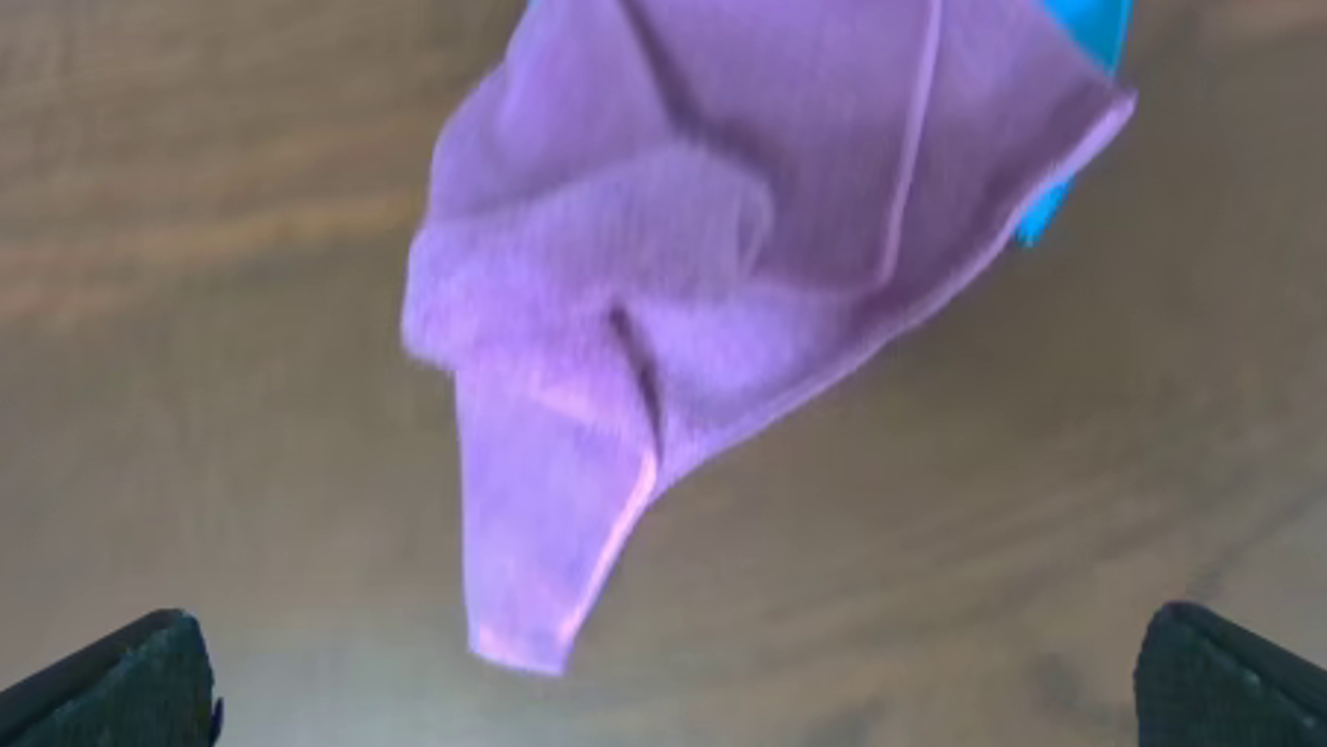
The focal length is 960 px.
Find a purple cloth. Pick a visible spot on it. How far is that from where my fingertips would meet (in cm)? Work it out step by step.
Where the fingertips would meet: pixel (657, 681), depth ≈ 9.5 cm
Purple cloth: pixel (795, 95), depth ≈ 30.8 cm
Ahead = object depth - fingertip depth = 30.8 - 9.5 = 21.3 cm
Right of the fingertips ≈ 4.4 cm
Down from the fingertips ≈ -11.1 cm
Distance = √(ahead² + right² + down²) = √(21.3² + 4.4² + (-11.1)²) = 24.4 cm
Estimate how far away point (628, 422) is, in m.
0.279
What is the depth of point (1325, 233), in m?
0.315
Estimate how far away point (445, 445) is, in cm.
30.1
